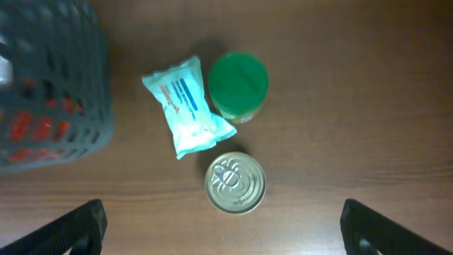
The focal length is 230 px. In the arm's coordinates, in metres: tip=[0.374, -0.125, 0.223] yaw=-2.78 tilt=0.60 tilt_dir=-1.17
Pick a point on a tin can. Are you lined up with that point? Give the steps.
Tin can: pixel (235, 179)
Where the gripper would land if lowered vertically: (229, 182)
Error right in the image ≈ 0.006 m
Error up in the image ≈ 0.003 m
Image right, in the arm's axes = (cos(yaw), sin(yaw)) = (cos(-2.78), sin(-2.78)) = (-0.935, -0.354)
Image up, in the arm's axes = (-sin(yaw), cos(yaw)) = (0.354, -0.935)
Move = error right × image right + error up × image up = 0.006 × (-0.935, -0.354) + 0.003 × (0.354, -0.935) = (-0.005, -0.005) m
Target = tip + move = (0.374, -0.125) + (-0.005, -0.005) = (0.369, -0.130) m
Length of the move = √((-0.005)² + (-0.005)²) = 0.007 m
Lined up (within 0.02 m)? 0.007 < 0.02, so yes
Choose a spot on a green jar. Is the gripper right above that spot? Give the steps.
Green jar: pixel (238, 74)
Where the gripper would land if lowered vertically: (229, 182)
Error right in the image ≈ 0.010 m
Error up in the image ≈ 0.120 m
Image right, in the arm's axes = (cos(yaw), sin(yaw)) = (cos(-2.78), sin(-2.78)) = (-0.935, -0.354)
Image up, in the arm's axes = (-sin(yaw), cos(yaw)) = (0.354, -0.935)
Move = error right × image right + error up × image up = 0.010 × (-0.935, -0.354) + 0.120 × (0.354, -0.935) = (0.033, -0.116) m
Target = tip + move = (0.374, -0.125) + (0.033, -0.116) = (0.407, -0.241) m
Length of the move = √(0.033² + (-0.116)²) = 0.121 m
Lined up (within 0.02 m)? 0.121 ≥ 0.02, so no
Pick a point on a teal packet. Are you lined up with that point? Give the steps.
Teal packet: pixel (200, 128)
Where the gripper would land if lowered vertically: (229, 182)
Error right in the image ≈ -0.037 m
Error up in the image ≈ 0.068 m
Image right, in the arm's axes = (cos(yaw), sin(yaw)) = (cos(-2.78), sin(-2.78)) = (-0.935, -0.354)
Image up, in the arm's axes = (-sin(yaw), cos(yaw)) = (0.354, -0.935)
Move = error right × image right + error up × image up = -0.037 × (-0.935, -0.354) + 0.068 × (0.354, -0.935) = (0.059, -0.050) m
Target = tip + move = (0.374, -0.125) + (0.059, -0.050) = (0.433, -0.175) m
Length of the move = √(0.059² + (-0.050)²) = 0.077 m
Lined up (within 0.02 m)? 0.077 ≥ 0.02, so no
